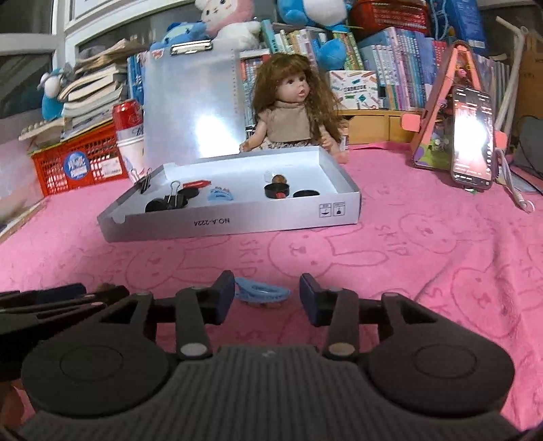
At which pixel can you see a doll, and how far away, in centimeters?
(294, 112), 46.4 centimeters

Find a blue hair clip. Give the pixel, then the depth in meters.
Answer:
(262, 293), 0.165 meters

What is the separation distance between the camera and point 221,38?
529 millimetres

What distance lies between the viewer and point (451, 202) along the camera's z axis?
0.911ft

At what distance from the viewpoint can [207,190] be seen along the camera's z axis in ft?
1.245

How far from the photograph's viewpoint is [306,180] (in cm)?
37.3

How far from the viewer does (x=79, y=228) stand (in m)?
0.315

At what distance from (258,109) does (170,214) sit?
12.88 inches

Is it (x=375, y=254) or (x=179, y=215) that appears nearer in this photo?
(x=375, y=254)

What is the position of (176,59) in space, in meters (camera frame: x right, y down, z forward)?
(-0.209, -0.357, 0.470)

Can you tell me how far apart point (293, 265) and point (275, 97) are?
1.186ft

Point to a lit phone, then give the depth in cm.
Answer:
(472, 135), 28.8 cm

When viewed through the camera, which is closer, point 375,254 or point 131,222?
point 375,254

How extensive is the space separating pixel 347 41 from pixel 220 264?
0.615 m

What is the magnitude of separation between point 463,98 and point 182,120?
0.541 m

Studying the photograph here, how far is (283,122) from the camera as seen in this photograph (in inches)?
18.77

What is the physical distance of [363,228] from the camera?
0.819 ft

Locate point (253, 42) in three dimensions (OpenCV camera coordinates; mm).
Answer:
(-37, -418, 505)

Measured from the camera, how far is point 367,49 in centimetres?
49.2

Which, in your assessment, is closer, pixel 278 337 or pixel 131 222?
pixel 278 337
